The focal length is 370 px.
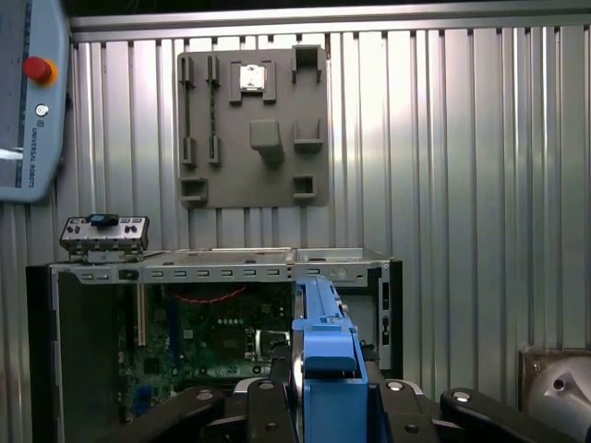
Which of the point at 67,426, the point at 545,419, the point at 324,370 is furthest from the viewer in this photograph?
the point at 545,419

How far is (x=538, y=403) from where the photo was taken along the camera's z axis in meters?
0.486

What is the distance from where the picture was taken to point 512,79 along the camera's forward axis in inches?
19.94

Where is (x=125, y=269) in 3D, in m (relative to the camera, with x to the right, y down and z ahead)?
(-0.162, 0.041, 0.346)

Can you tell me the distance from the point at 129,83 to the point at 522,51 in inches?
21.83

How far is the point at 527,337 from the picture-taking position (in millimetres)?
511

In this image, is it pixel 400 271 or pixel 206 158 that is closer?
pixel 400 271

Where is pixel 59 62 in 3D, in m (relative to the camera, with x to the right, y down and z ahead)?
(-0.313, -0.218, 0.480)

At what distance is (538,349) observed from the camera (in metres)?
0.509

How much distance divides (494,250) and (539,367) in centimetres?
17.3

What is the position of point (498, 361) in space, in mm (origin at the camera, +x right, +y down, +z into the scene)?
(287, 192, 512)

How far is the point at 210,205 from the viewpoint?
20.02 inches

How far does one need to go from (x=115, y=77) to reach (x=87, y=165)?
5.22 inches

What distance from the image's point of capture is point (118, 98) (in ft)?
1.690

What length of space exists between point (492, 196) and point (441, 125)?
0.123 metres

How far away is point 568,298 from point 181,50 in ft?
2.131

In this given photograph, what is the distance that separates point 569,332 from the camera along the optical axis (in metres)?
0.511

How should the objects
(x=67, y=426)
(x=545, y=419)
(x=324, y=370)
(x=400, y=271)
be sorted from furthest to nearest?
(x=545, y=419) > (x=67, y=426) > (x=400, y=271) > (x=324, y=370)

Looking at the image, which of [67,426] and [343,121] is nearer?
[67,426]

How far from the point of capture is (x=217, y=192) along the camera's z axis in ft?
1.664

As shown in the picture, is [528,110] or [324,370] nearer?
[324,370]

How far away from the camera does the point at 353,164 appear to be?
20.15 inches

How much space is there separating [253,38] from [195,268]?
13.73 inches
